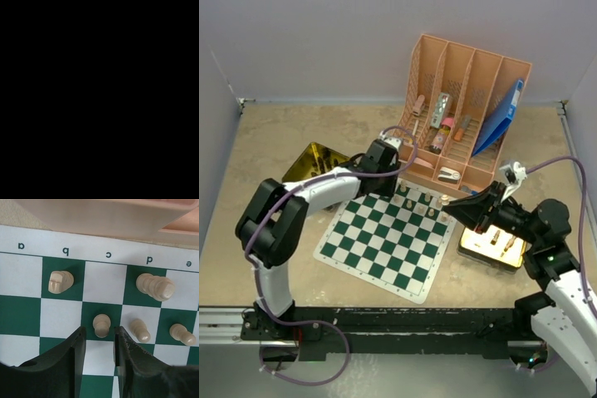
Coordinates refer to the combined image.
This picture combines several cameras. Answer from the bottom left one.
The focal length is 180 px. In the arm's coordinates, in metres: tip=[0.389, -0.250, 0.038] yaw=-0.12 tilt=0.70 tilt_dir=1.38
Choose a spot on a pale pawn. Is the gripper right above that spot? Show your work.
Pale pawn: pixel (102, 323)
Going straight down, the gripper lands at: (102, 330)
Offset right in the image: about 0.000 m
Offset up in the image: about 0.004 m
Image right, in the arm's axes = (cos(yaw), sin(yaw)) = (cos(-0.12), sin(-0.12)) = (0.993, -0.120)
Image up, in the arm's axes = (-sin(yaw), cos(yaw)) = (0.120, 0.993)
Move = offset right * image right + offset up * image up = 0.000 * (0.993, -0.120) + 0.004 * (0.120, 0.993) = (0.000, 0.004) m
Goal = tip + move = (0.389, -0.250) + (0.000, 0.004) = (0.389, -0.246) m
Distance to move = sqrt(0.000^2 + 0.004^2) = 0.004 m
Lined up (within 0.02 m)? 0.004 < 0.02, so yes
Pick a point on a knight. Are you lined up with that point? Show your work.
Knight: pixel (59, 281)
Going straight down, the gripper lands at: (102, 330)
Offset right in the image: about -0.030 m
Offset up in the image: about 0.041 m
Image right, in the arm's axes = (cos(yaw), sin(yaw)) = (cos(-0.12), sin(-0.12)) = (0.993, -0.120)
Image up, in the arm's axes = (-sin(yaw), cos(yaw)) = (0.120, 0.993)
Move = offset right * image right + offset up * image up = -0.030 * (0.993, -0.120) + 0.041 * (0.120, 0.993) = (-0.025, 0.044) m
Goal = tip + move = (0.389, -0.250) + (-0.025, 0.044) = (0.364, -0.206) m
Distance to move = sqrt((-0.025)^2 + 0.044^2) = 0.051 m
Lined up (within 0.02 m)? 0.051 >= 0.02, so no
